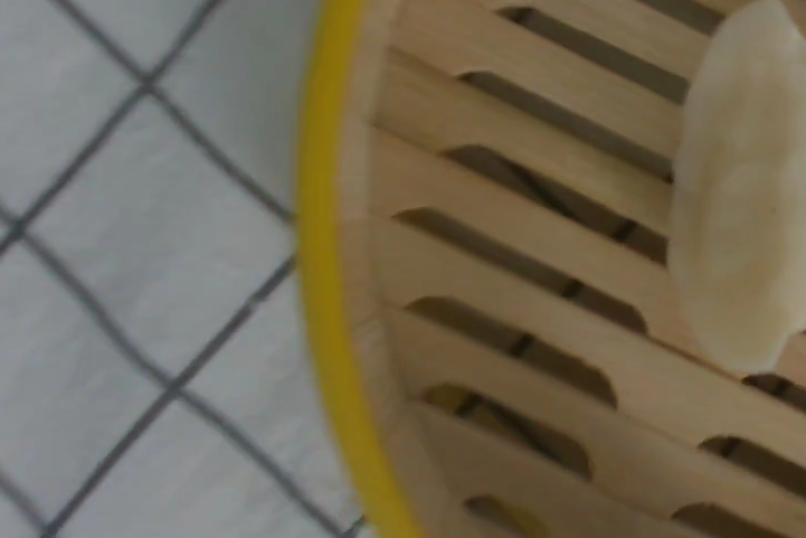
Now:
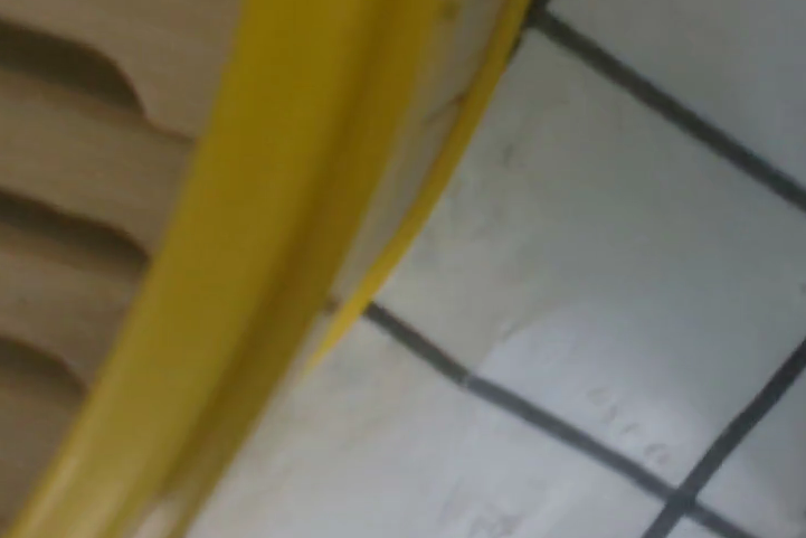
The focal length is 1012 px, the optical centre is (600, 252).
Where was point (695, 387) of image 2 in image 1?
out of view
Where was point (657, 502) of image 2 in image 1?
out of view
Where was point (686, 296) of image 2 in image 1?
out of view
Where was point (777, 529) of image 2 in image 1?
out of view
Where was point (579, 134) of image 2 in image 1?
out of view
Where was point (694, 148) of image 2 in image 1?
out of view
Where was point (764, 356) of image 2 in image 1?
out of view
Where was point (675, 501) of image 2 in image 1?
out of view
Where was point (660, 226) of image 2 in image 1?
out of view
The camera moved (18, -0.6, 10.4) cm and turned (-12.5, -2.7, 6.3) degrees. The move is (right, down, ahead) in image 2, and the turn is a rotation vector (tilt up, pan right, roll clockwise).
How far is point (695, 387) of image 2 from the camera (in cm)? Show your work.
In image 1: out of view, so can't triangulate
Depth ≈ 12.6 cm
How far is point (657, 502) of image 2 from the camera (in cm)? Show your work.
In image 1: out of view, so can't triangulate
Depth ≈ 13.0 cm
